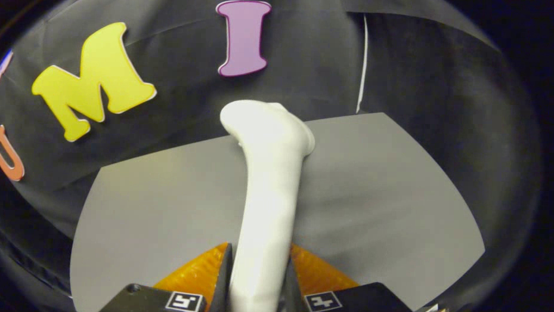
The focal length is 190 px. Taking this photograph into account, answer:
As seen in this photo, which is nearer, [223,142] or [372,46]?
[223,142]

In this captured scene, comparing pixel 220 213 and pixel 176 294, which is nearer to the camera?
pixel 176 294

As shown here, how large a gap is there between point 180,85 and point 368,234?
1.777 feet

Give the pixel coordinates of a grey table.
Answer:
(158, 215)

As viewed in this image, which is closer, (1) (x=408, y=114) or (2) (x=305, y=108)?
(1) (x=408, y=114)

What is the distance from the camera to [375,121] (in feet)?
0.90

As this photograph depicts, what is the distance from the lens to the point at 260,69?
48.2 cm

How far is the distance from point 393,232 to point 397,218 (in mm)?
18

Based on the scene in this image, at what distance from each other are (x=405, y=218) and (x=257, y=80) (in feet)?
1.67

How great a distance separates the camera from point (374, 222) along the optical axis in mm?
145

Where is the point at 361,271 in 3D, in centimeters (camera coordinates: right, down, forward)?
(7.0, 10.0, 11.3)

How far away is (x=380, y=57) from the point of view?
389 millimetres

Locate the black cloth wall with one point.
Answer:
(426, 72)

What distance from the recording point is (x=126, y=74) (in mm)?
339

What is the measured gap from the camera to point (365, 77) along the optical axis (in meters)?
0.47

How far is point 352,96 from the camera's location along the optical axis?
0.55 m

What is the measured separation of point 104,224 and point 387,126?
1.405 ft

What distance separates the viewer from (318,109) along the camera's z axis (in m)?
0.61

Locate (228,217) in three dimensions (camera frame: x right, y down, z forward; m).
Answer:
(-0.043, 0.064, 0.162)
